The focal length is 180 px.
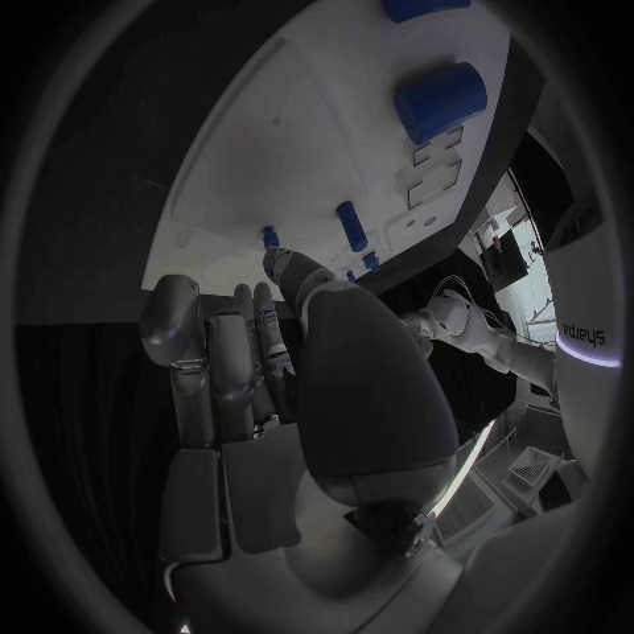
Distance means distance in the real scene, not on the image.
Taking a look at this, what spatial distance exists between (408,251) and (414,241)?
0.064m

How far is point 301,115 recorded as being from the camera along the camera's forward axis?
0.072 meters

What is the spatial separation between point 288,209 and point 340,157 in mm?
52

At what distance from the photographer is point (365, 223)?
0.698 ft

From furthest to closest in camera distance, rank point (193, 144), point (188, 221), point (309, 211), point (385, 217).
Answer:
point (385, 217) > point (309, 211) > point (188, 221) > point (193, 144)

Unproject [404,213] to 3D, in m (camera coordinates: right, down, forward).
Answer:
(0.129, -0.114, 0.214)

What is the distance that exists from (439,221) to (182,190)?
370 mm

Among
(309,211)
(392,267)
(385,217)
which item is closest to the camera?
(309,211)

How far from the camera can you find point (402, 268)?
0.500 m

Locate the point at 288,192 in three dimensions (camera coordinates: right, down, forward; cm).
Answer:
(-1.7, -7.3, 11.9)

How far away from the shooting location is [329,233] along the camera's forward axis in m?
0.189

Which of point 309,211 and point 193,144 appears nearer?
point 193,144

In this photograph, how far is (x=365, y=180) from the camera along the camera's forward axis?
0.147 metres

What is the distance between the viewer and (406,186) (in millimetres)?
145

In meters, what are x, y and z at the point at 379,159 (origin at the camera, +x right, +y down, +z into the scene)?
(0.059, -0.110, 0.127)

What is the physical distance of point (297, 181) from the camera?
0.113 metres

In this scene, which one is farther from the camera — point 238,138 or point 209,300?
point 209,300

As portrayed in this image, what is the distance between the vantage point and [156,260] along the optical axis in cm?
11.9

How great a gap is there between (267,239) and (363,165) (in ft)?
0.325

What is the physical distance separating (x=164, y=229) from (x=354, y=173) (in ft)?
0.495

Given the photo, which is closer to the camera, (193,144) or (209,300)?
(193,144)

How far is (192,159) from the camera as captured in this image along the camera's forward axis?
0.072 m

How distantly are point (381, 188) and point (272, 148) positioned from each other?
127mm
